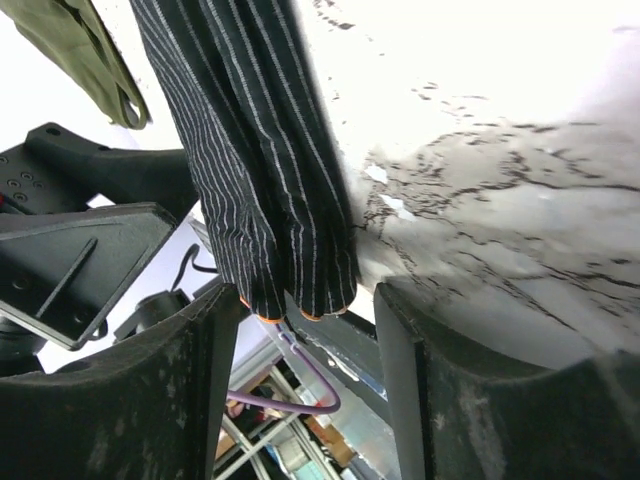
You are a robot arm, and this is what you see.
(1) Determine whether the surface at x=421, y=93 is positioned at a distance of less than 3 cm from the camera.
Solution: no
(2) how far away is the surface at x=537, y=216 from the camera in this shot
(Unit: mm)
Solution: Close to 70 mm.
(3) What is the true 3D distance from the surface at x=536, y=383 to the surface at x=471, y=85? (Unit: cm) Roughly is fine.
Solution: I get 5 cm.
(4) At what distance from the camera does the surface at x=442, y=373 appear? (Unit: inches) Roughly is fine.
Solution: It's about 3 in away.
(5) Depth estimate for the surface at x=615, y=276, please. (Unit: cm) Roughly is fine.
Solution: About 6 cm from the camera.
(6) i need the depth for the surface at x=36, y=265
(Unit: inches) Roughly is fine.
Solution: Approximately 7 in.
